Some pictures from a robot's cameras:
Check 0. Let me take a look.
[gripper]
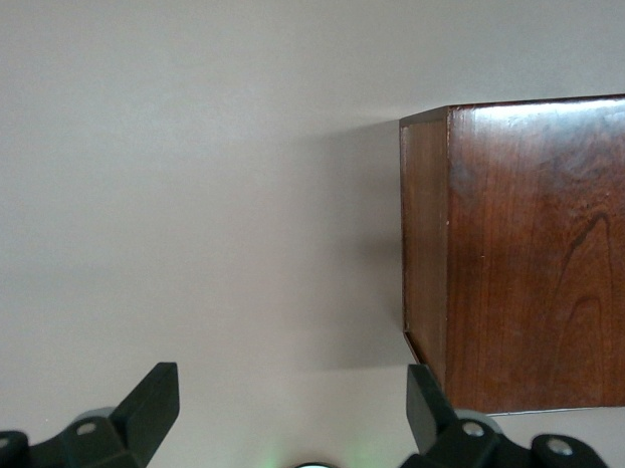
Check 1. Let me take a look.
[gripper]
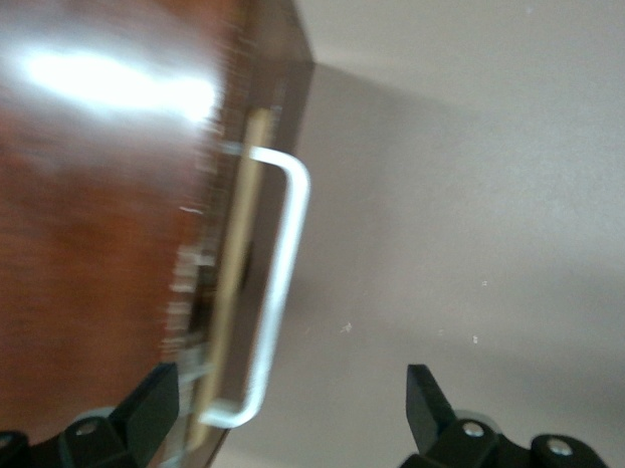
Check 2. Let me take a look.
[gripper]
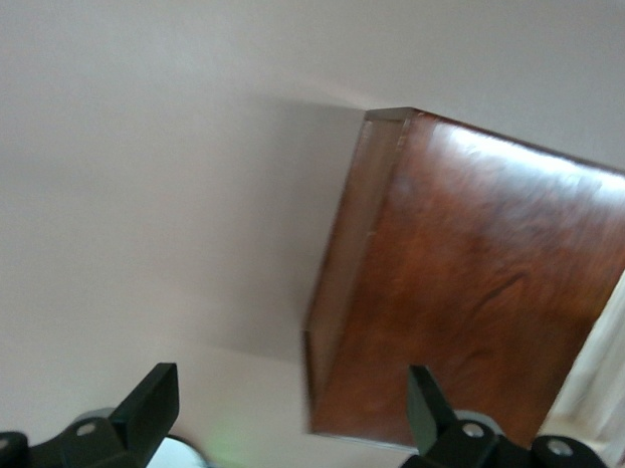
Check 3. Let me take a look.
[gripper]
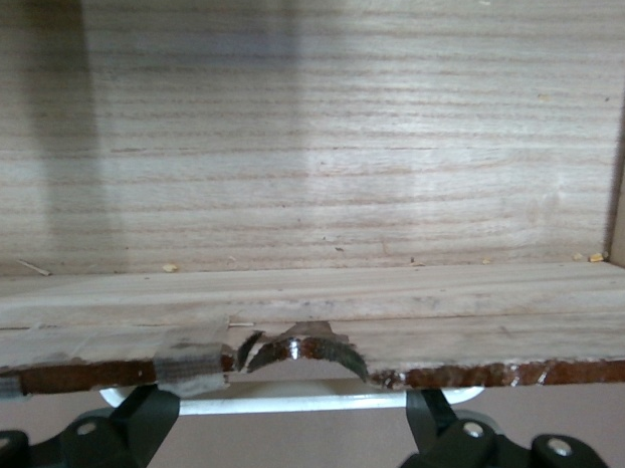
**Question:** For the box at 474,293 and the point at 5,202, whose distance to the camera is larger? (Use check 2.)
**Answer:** The point at 5,202 is further.

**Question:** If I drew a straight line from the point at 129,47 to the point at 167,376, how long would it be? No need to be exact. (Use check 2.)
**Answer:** Approximately 0.49 metres.

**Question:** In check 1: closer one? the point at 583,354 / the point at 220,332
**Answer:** Pretty sure it's the point at 220,332.

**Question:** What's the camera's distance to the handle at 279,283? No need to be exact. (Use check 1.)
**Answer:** That's 0.22 metres.

